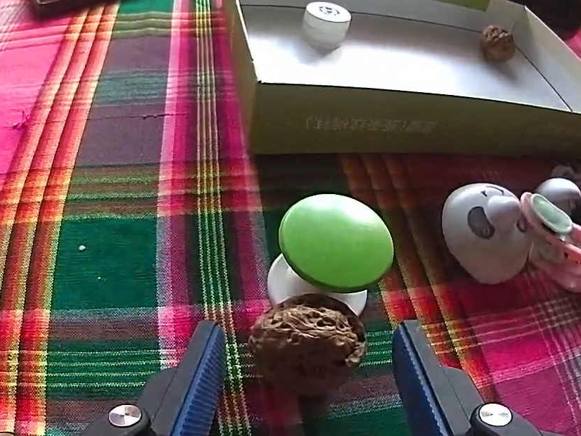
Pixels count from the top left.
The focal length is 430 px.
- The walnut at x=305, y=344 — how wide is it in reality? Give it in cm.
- 2.9 cm or so.
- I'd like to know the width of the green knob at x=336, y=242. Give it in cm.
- My estimate is 3.3 cm.
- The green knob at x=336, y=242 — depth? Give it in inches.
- The camera is 4.8 in from the green knob at x=336, y=242.
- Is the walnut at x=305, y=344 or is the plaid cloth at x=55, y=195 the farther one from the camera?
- The plaid cloth sits farther back.
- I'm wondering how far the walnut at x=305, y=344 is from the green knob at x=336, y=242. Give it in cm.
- roughly 3.1 cm
